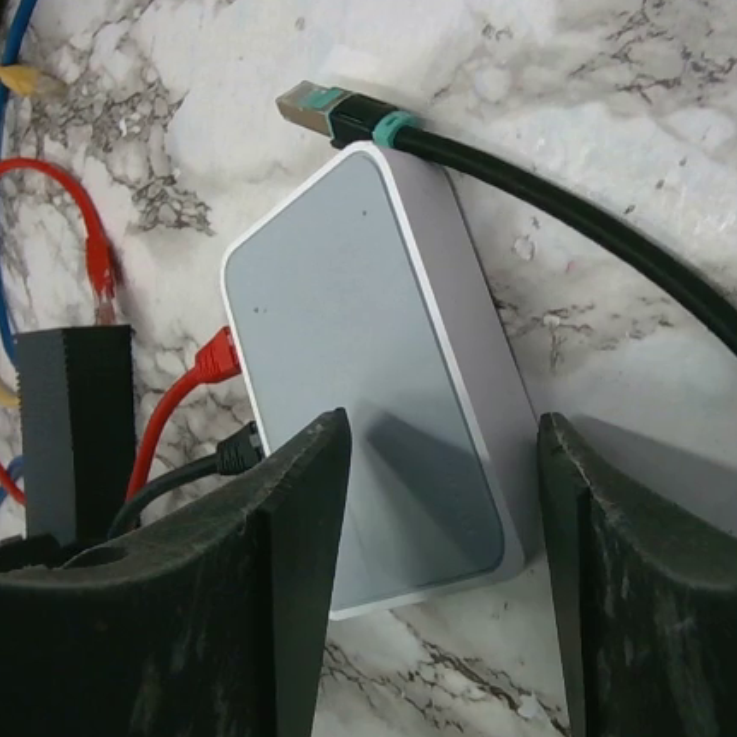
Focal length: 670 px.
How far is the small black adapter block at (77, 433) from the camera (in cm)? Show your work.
Real size ≈ 8.8 cm
Opposite edges: (73, 329), (82, 541)
Size in the image = √((82 − 73)² + (541 − 329)²) = 212 px
Distance from the camera = focal length × real size ÷ size in the image = 670 × 8.8 ÷ 212 = 27.8 cm
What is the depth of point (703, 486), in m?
0.131
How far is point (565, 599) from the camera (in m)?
0.103
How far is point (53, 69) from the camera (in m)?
0.345
